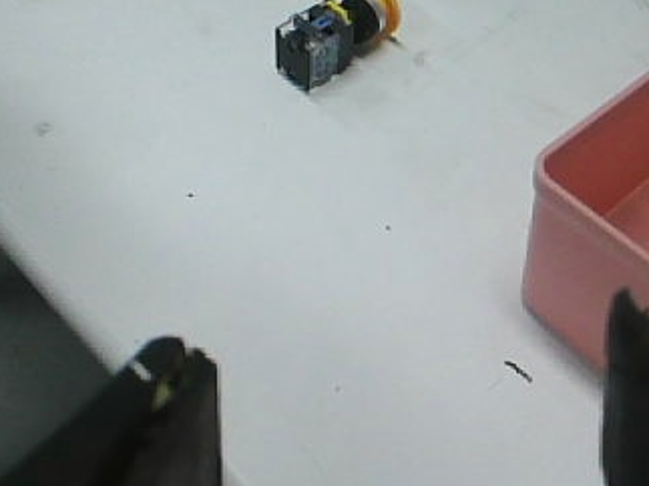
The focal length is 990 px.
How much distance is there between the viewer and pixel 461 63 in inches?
23.78

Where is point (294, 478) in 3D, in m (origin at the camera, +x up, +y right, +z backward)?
(-0.102, -0.013, -0.451)

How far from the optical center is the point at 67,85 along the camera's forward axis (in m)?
0.58

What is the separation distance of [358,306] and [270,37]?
0.20 metres

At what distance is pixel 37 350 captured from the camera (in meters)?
1.31

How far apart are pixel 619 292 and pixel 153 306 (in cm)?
22.3

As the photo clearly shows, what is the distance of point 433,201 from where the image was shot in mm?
541

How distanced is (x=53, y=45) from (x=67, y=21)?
0.02 m

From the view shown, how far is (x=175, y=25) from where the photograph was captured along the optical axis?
612 millimetres

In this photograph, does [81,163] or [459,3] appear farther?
[459,3]

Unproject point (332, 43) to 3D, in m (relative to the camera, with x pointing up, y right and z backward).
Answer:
(0.116, 0.004, -0.568)

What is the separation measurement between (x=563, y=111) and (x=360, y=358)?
0.678 ft

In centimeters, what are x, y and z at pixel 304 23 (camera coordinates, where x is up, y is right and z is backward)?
(12.7, -1.2, -56.6)

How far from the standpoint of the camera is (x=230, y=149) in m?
0.56

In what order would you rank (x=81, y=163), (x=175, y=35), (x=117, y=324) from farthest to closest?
(x=175, y=35) → (x=81, y=163) → (x=117, y=324)

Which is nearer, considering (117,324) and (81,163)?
(117,324)

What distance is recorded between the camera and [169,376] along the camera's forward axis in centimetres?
10.2

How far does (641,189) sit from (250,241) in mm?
218

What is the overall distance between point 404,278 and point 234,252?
0.292 feet

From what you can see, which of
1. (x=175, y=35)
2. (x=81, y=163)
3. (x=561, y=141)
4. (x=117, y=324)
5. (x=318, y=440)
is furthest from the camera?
(x=175, y=35)

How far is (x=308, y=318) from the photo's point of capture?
0.50 m

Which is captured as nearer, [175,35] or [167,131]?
[167,131]

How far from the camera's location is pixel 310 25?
1.854 ft
